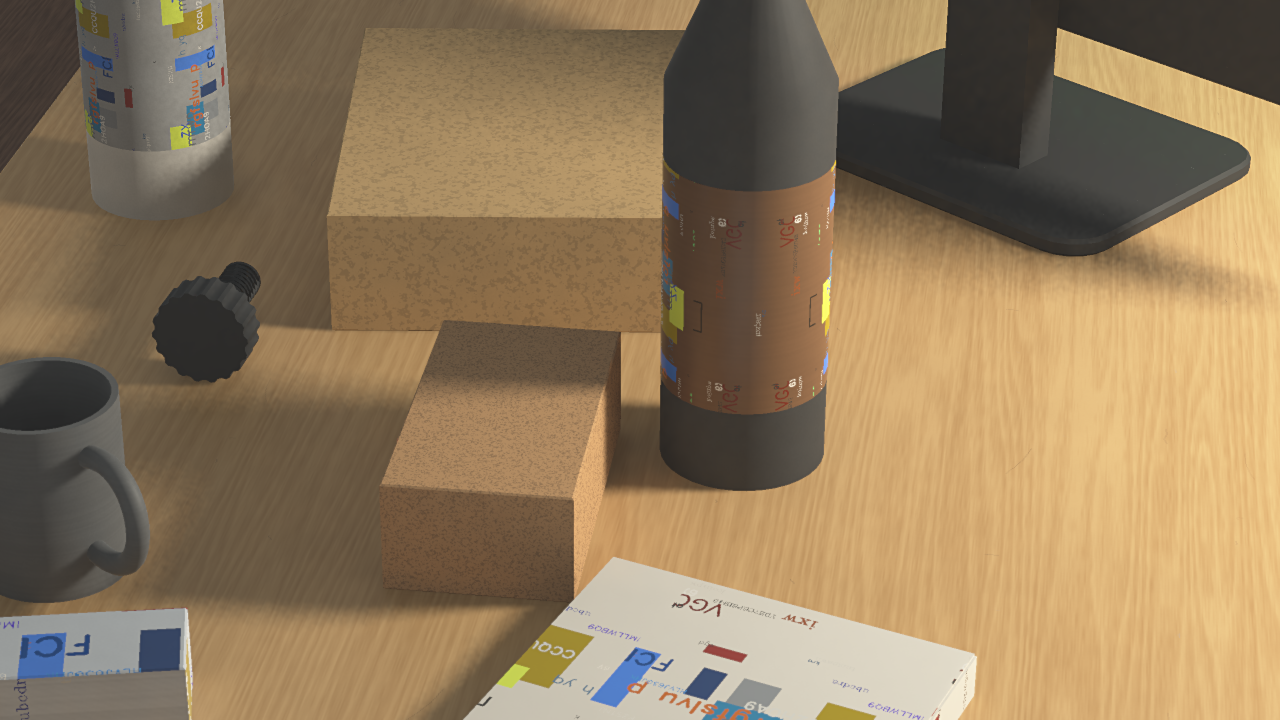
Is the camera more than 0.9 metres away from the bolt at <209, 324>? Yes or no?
yes
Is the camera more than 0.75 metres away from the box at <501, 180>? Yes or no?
yes
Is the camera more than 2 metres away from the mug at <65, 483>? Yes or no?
no
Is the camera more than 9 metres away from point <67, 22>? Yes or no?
no
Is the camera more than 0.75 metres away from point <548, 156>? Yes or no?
yes
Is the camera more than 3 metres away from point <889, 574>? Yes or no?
no
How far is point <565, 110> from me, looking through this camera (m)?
About 1.62 metres.
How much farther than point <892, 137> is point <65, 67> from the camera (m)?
1.89 metres more distance.
